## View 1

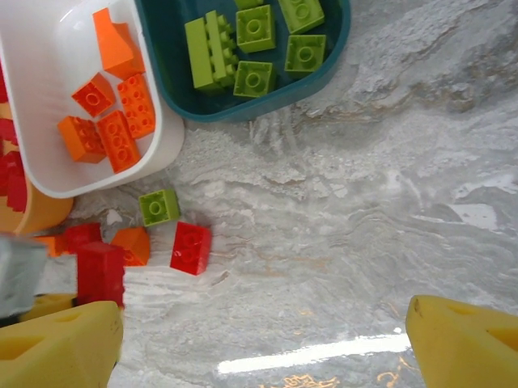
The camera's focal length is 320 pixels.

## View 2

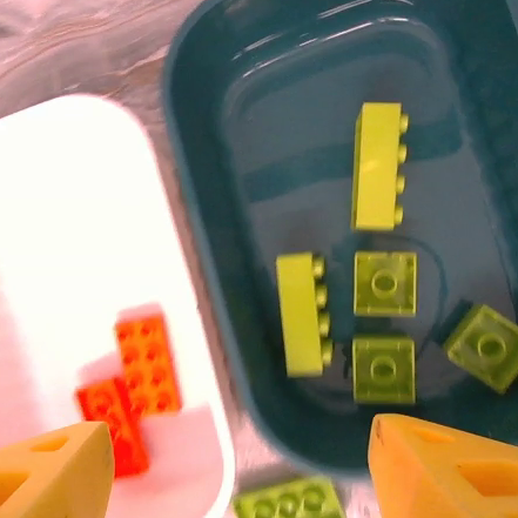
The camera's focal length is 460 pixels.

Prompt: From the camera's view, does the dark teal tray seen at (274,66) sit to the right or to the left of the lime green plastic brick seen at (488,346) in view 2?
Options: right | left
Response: left

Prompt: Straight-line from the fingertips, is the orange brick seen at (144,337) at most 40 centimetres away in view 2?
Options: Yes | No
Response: Yes

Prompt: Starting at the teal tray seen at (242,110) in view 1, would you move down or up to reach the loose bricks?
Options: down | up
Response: down

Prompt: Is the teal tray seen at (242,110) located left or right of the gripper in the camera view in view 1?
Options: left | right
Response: left

